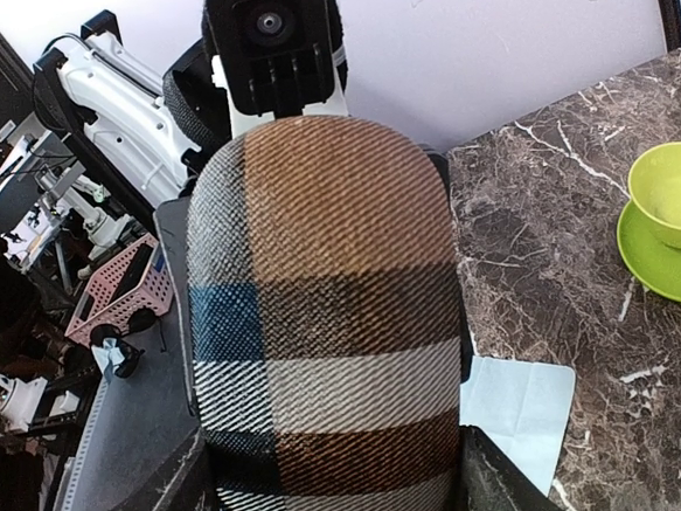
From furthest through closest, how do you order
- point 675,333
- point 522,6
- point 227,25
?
point 522,6 > point 675,333 > point 227,25

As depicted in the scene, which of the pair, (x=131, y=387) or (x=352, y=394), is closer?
(x=352, y=394)

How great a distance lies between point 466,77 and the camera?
54.3cm

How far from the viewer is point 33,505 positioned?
0.55 m

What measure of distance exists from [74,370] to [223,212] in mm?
882

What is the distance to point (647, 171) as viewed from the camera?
302mm

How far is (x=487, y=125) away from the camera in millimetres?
583

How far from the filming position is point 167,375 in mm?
564

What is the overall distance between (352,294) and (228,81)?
8.3 cm

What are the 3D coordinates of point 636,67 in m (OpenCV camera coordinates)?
(0.467, -0.292, 0.463)

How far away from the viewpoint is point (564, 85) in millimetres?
541

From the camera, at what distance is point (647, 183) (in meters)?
0.30

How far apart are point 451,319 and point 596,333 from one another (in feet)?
0.93

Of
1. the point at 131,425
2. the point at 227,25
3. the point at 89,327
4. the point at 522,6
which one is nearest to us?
the point at 227,25

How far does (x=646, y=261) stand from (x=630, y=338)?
0.251ft

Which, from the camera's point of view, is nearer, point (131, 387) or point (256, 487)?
point (256, 487)

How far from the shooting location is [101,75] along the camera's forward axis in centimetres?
27.7

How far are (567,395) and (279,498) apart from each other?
0.920ft

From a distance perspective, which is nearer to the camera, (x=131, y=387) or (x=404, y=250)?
(x=404, y=250)

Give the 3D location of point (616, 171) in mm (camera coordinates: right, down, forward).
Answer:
(316, -94, 377)

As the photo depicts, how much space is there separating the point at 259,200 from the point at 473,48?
567 mm

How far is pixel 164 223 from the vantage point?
129mm

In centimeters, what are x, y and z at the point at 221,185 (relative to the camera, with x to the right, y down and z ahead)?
(-2.6, -1.5, 8.5)
